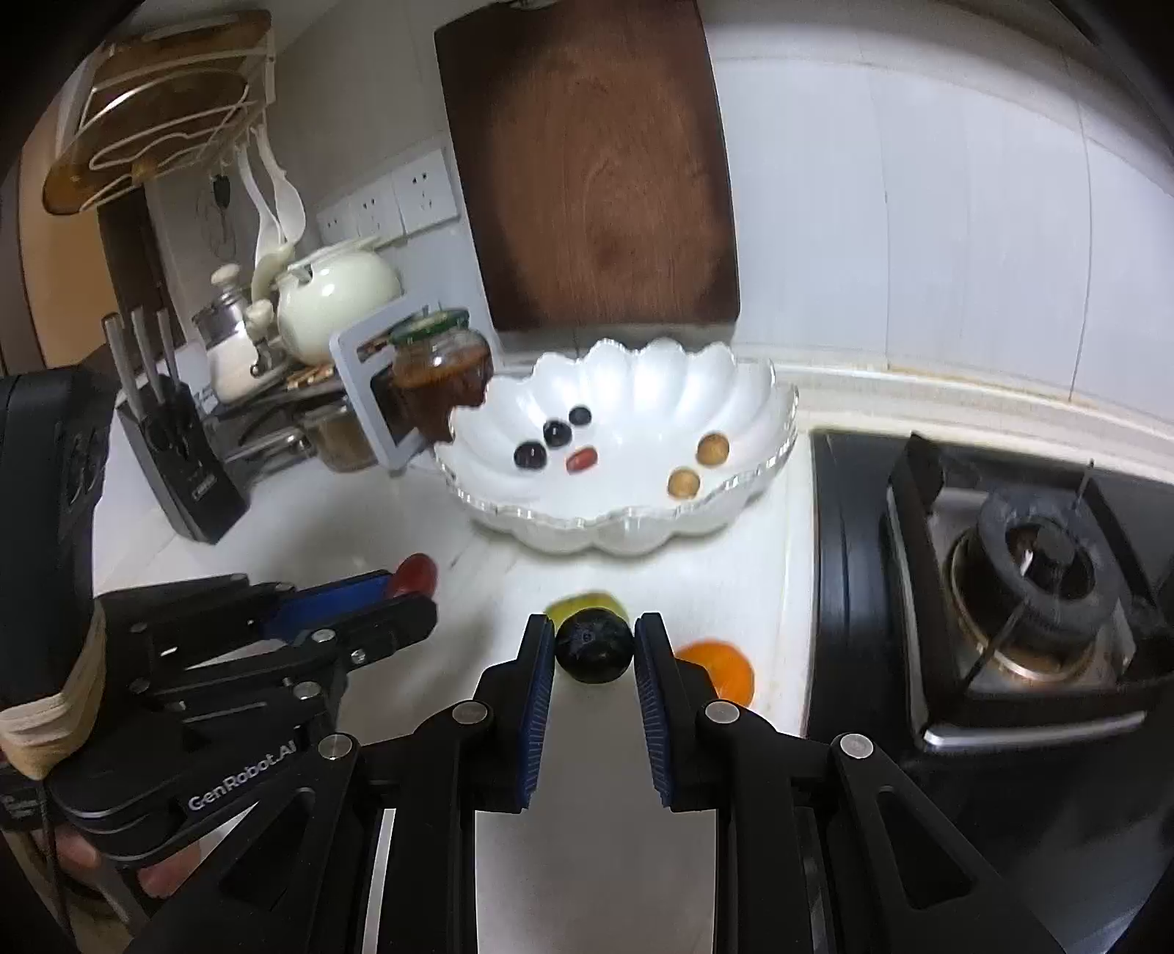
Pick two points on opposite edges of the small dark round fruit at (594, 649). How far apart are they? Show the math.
True span: about 2.1 cm
Endpoints: (594, 607), (594, 683)
Span in pixels = 683 - 607 = 76 px
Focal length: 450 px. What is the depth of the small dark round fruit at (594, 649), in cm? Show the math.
Depth = focal length * true span / span in pixels = 450 * 2.1 / 76 = 12.4 cm
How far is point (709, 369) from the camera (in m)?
0.411
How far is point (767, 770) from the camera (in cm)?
6.0
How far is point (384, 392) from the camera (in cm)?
41.9
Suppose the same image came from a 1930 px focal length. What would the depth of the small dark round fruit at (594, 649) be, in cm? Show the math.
Depth = focal length * true span / span in pixels = 1930 * 2.1 / 76 = 53.3 cm
